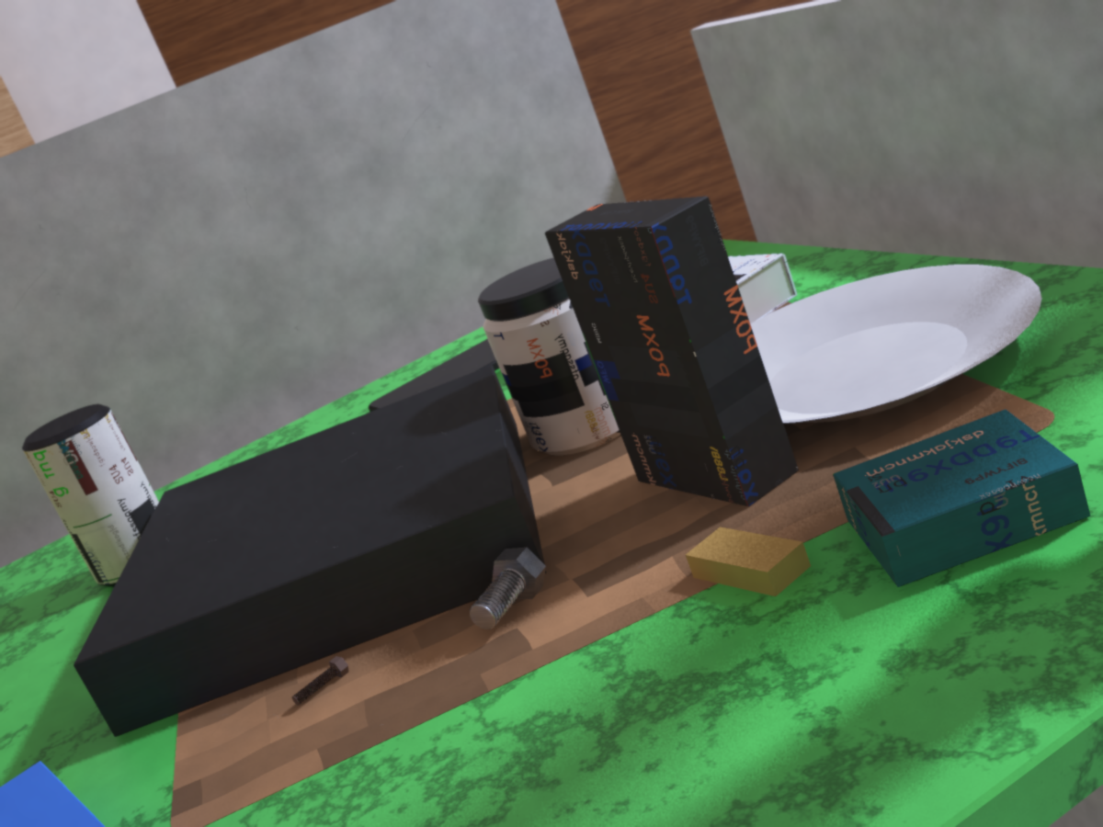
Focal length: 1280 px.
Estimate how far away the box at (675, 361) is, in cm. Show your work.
True size: about 17.2 cm
Endpoints: (622, 202), (721, 500)
Size in the image = sqrt((721 - 622)^2 + (500 - 202)^2) = 314 px
Distance = focal length * true size / size in the image = 1280 * 17.2 / 314 = 70.1 cm
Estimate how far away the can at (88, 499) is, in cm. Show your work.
True size: about 6.5 cm
Endpoints: (59, 516), (142, 470)
Size in the image = sqrt((142 - 59)^2 + (516 - 470)^2) = 95 px
Distance = focal length * true size / size in the image = 1280 * 6.5 / 95 = 87.6 cm
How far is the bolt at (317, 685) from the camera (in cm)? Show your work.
True size: about 3.3 cm
Endpoints: (297, 704), (345, 661)
Size in the image = sqrt((345 - 297)^2 + (704 - 661)^2) = 64 px
Distance = focal length * true size / size in the image = 1280 * 3.3 / 64 = 66.0 cm
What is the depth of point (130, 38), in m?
2.814
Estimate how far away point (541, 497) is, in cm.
80.1
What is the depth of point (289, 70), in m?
1.199
